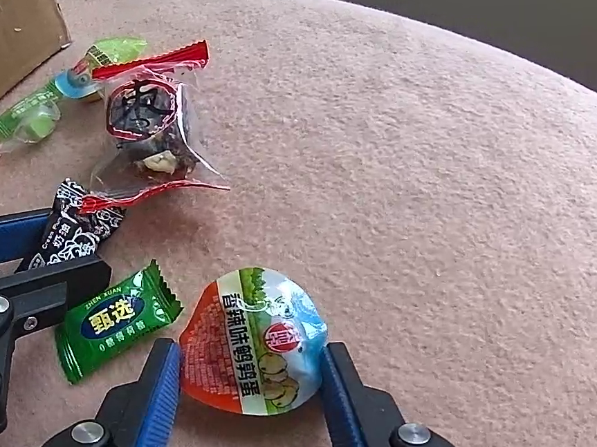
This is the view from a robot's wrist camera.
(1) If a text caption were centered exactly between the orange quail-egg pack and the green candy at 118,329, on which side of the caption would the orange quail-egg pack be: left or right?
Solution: right
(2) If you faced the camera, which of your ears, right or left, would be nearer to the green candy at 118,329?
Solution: right
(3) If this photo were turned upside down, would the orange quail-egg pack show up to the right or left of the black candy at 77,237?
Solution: left
